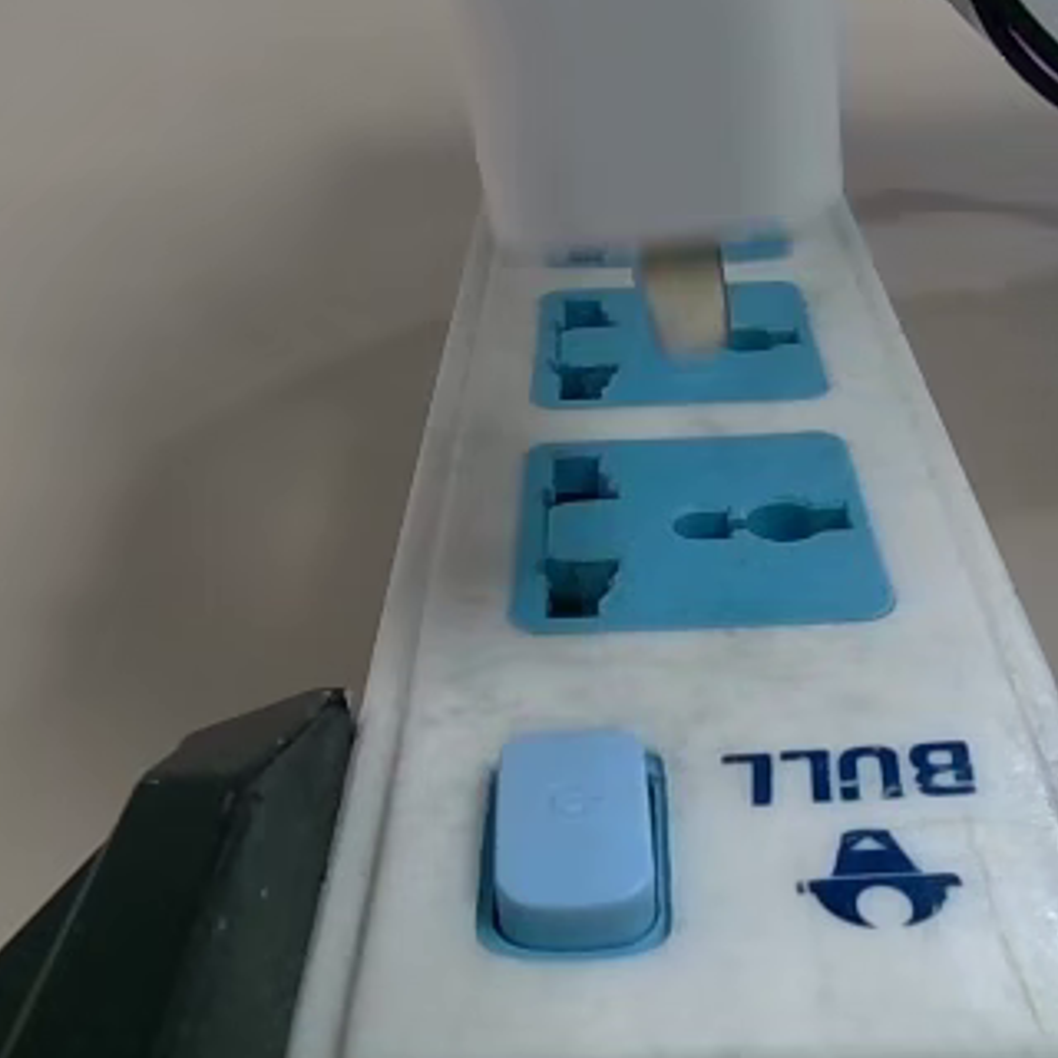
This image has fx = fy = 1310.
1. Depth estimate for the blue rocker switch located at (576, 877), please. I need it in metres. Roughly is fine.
0.08 metres
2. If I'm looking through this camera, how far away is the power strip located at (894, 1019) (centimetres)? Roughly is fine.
8 centimetres
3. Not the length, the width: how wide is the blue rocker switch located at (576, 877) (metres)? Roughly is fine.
0.01 metres
